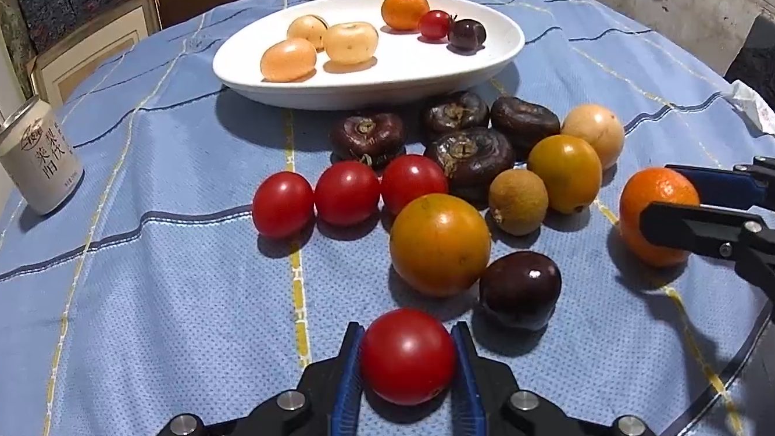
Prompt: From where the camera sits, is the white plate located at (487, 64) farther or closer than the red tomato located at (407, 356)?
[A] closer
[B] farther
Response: [B]

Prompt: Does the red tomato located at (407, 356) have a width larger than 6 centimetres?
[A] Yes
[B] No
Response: [B]

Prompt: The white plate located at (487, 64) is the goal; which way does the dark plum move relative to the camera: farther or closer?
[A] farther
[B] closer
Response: [A]

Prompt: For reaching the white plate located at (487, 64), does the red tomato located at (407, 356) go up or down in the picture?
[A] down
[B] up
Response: [B]

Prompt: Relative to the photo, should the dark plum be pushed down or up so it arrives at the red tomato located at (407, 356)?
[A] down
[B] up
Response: [A]

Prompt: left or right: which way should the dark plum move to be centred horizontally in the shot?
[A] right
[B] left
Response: [B]

